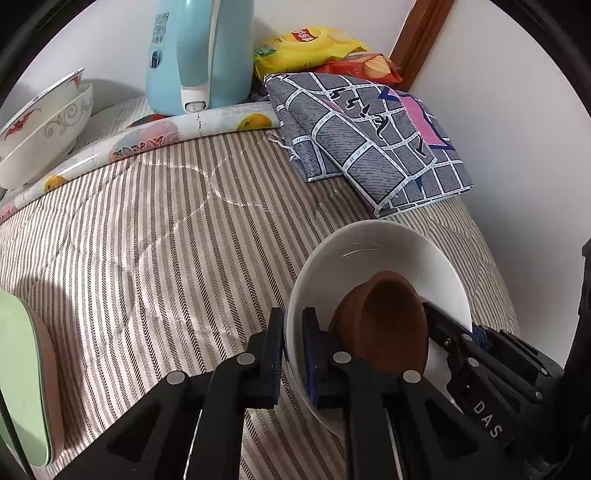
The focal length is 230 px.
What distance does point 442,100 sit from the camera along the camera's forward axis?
1.047 feet

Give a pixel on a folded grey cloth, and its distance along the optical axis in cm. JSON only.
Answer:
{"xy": [369, 140], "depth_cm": 16.2}

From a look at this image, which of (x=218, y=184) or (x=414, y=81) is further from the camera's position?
(x=414, y=81)

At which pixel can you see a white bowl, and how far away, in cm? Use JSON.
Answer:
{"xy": [373, 255], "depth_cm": 13.5}

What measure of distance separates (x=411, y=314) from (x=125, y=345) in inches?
7.36

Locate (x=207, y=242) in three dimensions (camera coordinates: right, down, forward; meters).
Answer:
(-0.063, -0.011, 0.162)

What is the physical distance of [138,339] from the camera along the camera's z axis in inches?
4.70

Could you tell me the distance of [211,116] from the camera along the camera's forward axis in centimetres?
19.2

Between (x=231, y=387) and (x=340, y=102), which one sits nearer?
(x=231, y=387)

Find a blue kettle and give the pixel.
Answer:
[196, 55]

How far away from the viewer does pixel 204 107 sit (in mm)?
199

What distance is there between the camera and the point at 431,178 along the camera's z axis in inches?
9.76

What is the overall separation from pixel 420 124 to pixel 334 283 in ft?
0.902

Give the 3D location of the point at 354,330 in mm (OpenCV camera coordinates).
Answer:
(28, 34, 97)

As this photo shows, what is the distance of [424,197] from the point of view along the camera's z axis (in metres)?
0.242

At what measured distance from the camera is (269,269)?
0.533 ft

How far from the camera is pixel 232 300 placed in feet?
0.481

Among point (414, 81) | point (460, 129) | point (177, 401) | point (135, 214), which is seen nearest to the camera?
point (177, 401)

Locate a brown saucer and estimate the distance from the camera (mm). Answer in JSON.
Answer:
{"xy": [388, 321], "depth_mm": 123}

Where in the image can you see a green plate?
(22, 369)

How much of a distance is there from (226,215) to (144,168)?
10.9 cm

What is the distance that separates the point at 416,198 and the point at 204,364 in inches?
10.62
